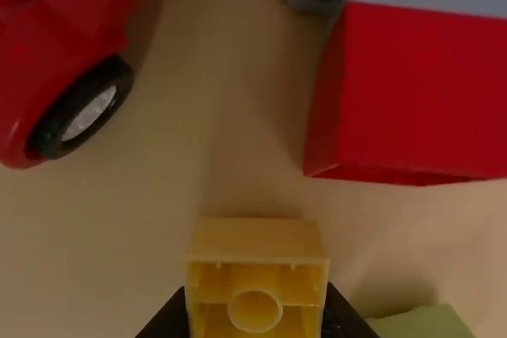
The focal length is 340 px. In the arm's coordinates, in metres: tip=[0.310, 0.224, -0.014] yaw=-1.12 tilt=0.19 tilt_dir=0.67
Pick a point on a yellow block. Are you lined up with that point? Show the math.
Yellow block: pixel (257, 241)
Going straight down, the gripper lands at: (257, 302)
Offset right in the image: about 0.000 m
Offset up in the image: about 0.023 m
Image right, in the arm's axes = (cos(yaw), sin(yaw)) = (cos(-1.12), sin(-1.12)) = (0.436, -0.900)
Image up, in the arm's axes = (-sin(yaw), cos(yaw)) = (0.900, 0.436)
Move = offset right * image right + offset up * image up = 0.000 * (0.436, -0.900) + 0.023 * (0.900, 0.436) = (0.021, 0.010) m
Target = tip + move = (0.310, 0.224) + (0.021, 0.010) = (0.331, 0.234) m
Distance to move = sqrt(0.021^2 + 0.010^2) = 0.023 m
Lined up (within 0.02 m)? 0.023 >= 0.02, so no
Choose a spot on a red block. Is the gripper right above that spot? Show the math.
Red block: pixel (422, 93)
Going straight down, the gripper lands at: (257, 302)
Offset right in the image: about 0.030 m
Offset up in the image: about 0.058 m
Image right, in the arm's axes = (cos(yaw), sin(yaw)) = (cos(-1.12), sin(-1.12)) = (0.436, -0.900)
Image up, in the arm's axes = (-sin(yaw), cos(yaw)) = (0.900, 0.436)
Move = offset right * image right + offset up * image up = 0.030 * (0.436, -0.900) + 0.058 * (0.900, 0.436) = (0.065, -0.002) m
Target = tip + move = (0.310, 0.224) + (0.065, -0.002) = (0.375, 0.222) m
Distance to move = sqrt(0.065^2 + (-0.002)^2) = 0.065 m
Lined up (within 0.02 m)? 0.065 >= 0.02, so no
